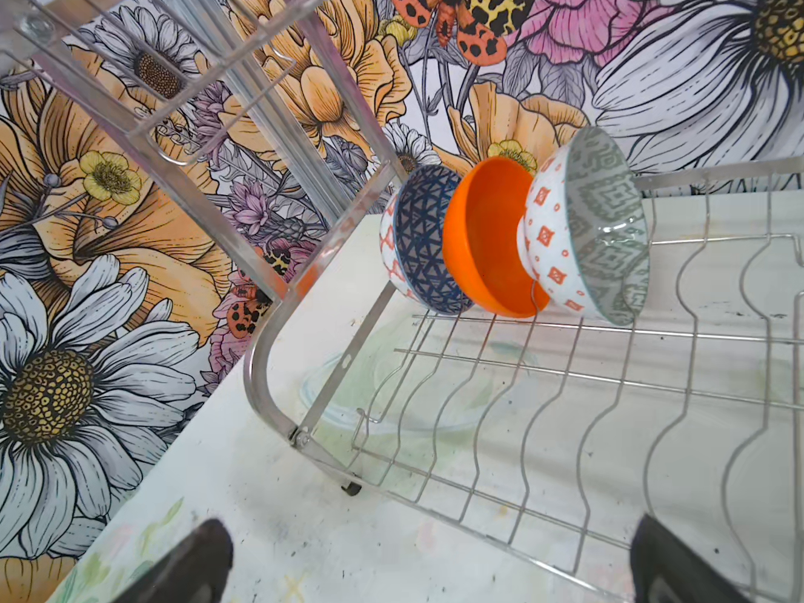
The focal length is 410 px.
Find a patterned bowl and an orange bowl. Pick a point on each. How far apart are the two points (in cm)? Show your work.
Patterned bowl: pixel (417, 213), depth ≈ 31.0 cm
Orange bowl: pixel (485, 209), depth ≈ 30.7 cm
Offset in the image plane ≈ 5.2 cm
Depth offset = 31.0 - 30.7 = 0.3 cm
Straight-line distance = sqrt(offset in the image plane^2 + depth offset^2) = sqrt(5.2^2 + 0.3^2) = 5.2 cm
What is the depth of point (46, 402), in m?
0.481
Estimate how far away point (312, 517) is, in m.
0.353
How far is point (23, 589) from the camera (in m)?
0.483
